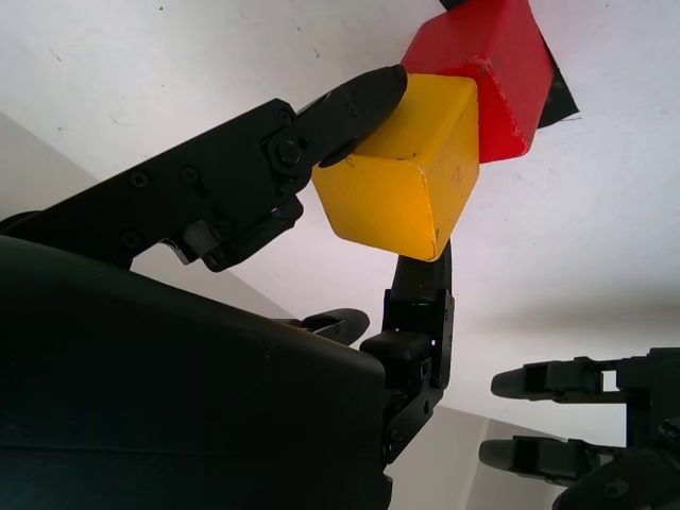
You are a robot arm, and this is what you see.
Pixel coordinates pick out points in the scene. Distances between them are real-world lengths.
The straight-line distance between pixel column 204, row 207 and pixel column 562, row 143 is 18.8 centimetres.
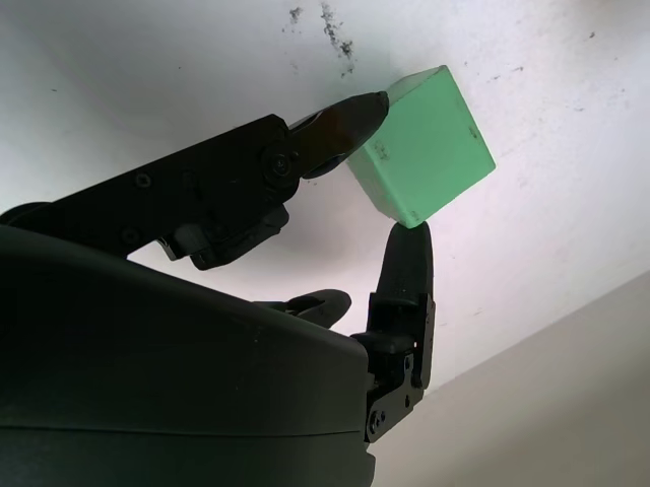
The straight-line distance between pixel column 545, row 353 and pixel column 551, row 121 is 47.6 centimetres.
